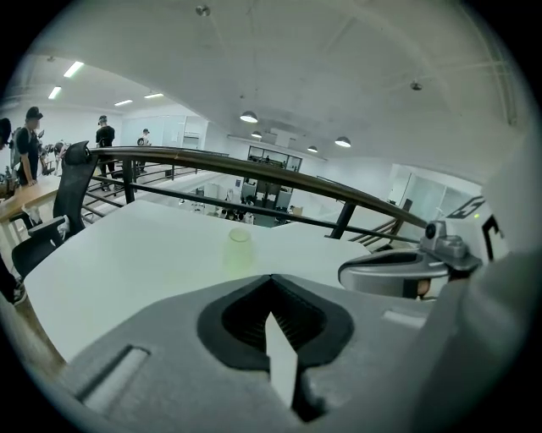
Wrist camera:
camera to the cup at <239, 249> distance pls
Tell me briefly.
I'd estimate 294 mm.
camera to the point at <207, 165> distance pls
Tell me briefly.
I'd estimate 547 mm.
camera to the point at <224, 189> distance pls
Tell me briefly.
I'd estimate 7082 mm.
